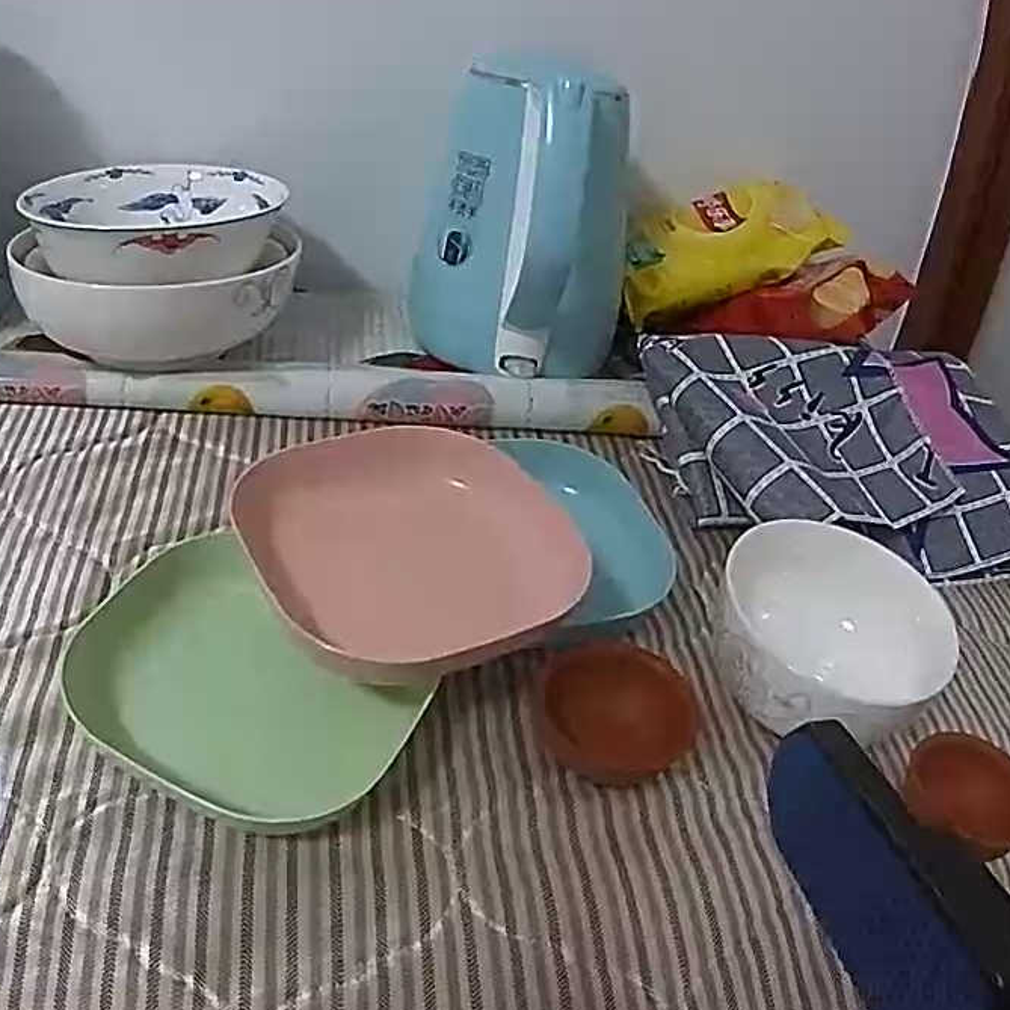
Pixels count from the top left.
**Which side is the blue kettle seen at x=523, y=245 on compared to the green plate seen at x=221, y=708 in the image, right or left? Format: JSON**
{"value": "right"}

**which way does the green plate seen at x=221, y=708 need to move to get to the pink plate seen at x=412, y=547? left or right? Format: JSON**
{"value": "right"}

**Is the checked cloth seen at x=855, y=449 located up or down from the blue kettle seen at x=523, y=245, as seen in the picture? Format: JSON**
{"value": "down"}

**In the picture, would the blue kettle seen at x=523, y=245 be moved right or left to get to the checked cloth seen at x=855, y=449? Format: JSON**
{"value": "right"}

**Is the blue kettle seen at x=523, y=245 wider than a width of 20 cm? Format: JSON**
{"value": false}

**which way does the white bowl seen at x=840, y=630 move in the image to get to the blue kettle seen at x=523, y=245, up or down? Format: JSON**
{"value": "up"}

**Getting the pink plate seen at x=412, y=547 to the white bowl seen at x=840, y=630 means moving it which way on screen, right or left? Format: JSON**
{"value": "right"}

